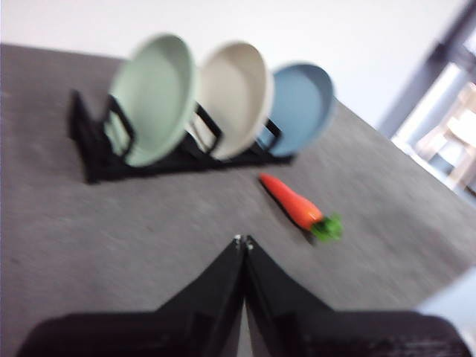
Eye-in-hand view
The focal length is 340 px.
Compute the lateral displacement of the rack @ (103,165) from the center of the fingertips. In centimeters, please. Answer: 19.3 cm left.
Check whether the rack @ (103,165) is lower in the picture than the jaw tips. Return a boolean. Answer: False.
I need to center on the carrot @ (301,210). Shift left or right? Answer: Right.
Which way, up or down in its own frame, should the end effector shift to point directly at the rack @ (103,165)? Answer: Down.
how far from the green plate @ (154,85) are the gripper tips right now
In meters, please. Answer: About 0.446 m.
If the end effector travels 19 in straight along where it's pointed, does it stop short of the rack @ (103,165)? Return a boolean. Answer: False
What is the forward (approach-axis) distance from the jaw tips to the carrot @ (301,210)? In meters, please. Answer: About 0.380 m.
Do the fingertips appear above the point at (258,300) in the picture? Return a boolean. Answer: True.
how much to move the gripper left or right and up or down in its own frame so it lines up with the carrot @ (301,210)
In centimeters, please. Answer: 9.4 cm right and 16.7 cm down.
